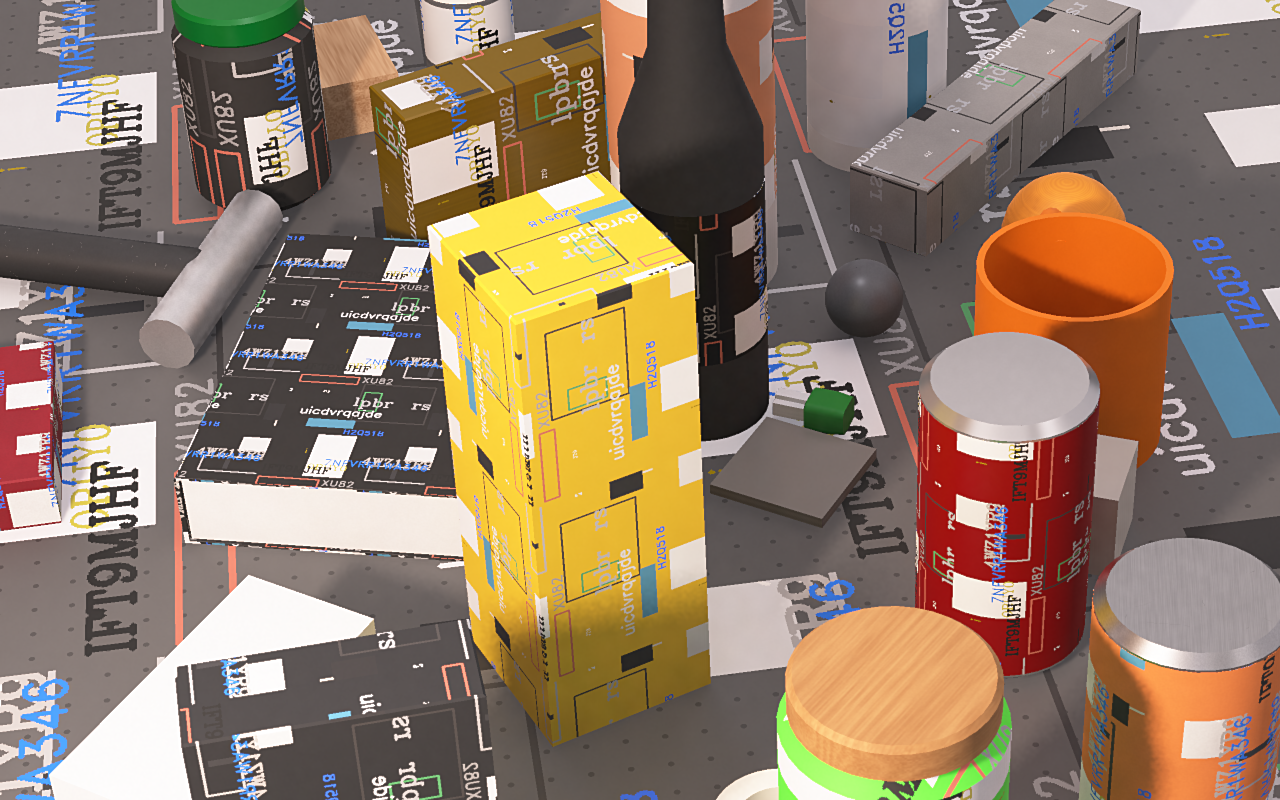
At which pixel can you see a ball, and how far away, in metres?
[864, 298], 1.225 metres

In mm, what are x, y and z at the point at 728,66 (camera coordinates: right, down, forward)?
(35, -133, 1108)

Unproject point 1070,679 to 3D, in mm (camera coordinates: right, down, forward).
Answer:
(165, 107, 1062)

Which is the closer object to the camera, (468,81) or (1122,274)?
(1122,274)

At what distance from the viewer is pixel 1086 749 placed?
3.121 feet

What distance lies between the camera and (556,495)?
0.978 meters

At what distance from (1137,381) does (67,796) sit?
1.514ft

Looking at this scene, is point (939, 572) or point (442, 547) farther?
point (442, 547)

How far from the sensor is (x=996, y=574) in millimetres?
1029

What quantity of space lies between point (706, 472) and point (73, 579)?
0.876ft

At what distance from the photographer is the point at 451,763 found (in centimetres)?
84.7

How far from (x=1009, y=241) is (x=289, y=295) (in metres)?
0.320

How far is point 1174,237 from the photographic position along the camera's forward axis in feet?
4.271

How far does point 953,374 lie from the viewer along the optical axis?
1.018 meters

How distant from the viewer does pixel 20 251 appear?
1.298 m

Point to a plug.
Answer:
(816, 409)

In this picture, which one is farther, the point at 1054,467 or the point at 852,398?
the point at 852,398

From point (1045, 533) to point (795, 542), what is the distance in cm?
14.5

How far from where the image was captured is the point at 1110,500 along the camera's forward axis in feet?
3.563
